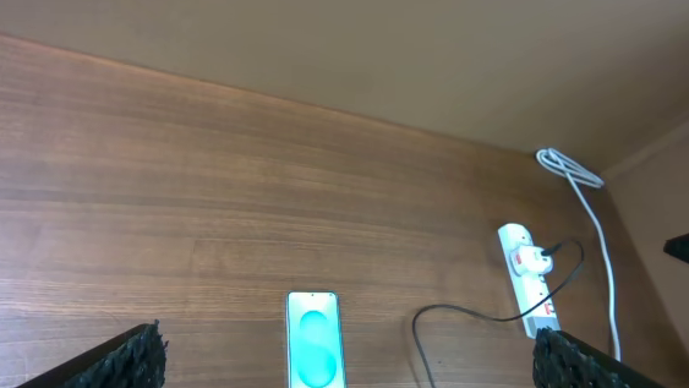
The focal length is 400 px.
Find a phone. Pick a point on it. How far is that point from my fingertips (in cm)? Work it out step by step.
Where the fingertips would meet: at (353, 347), depth ≈ 9.5 cm
Phone: at (316, 361), depth ≈ 49.0 cm
Forward = object depth - fingertip depth = 49.0 - 9.5 = 39.5 cm
Right of the fingertips ≈ -5.0 cm
Down from the fingertips ≈ 15.7 cm
Straight-line distance = √(forward² + right² + down²) = √(39.5² + (-5.0)² + 15.7²) = 42.8 cm
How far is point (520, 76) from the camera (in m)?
0.707
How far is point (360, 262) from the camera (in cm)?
59.5
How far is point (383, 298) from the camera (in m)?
0.581
